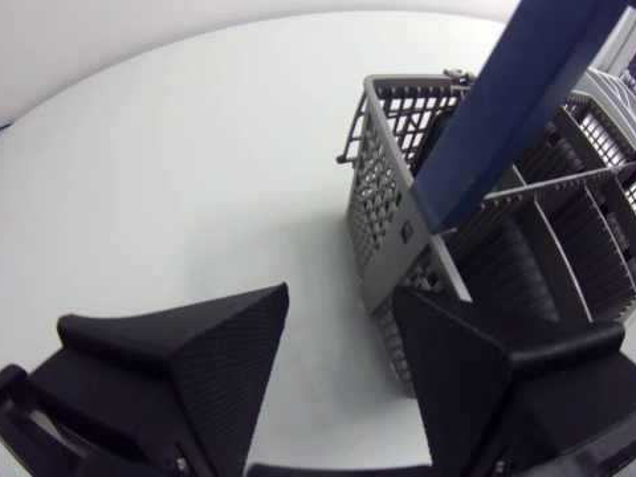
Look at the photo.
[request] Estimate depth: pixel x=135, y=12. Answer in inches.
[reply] Looks like 11.4 inches.
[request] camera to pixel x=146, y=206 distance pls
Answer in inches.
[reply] Around 8.8 inches.
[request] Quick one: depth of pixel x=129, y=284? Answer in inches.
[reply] 7.6 inches or so.
